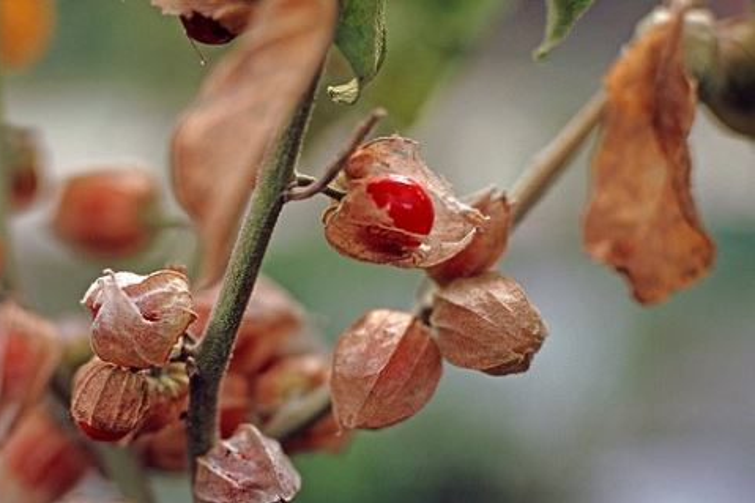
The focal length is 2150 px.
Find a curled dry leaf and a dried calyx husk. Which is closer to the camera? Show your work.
Curled dry leaf: pixel (648, 171), depth ≈ 22.3 cm
Dried calyx husk: pixel (385, 223), depth ≈ 17.7 cm
Comparison: 17.7 < 22.3
Answer: dried calyx husk
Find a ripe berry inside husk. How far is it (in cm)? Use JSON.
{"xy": [404, 202], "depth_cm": 17.7}
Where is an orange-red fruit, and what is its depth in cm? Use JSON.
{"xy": [0, 366], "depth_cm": 22.1}
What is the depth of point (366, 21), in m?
0.17
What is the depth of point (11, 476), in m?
0.24
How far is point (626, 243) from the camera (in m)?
0.23
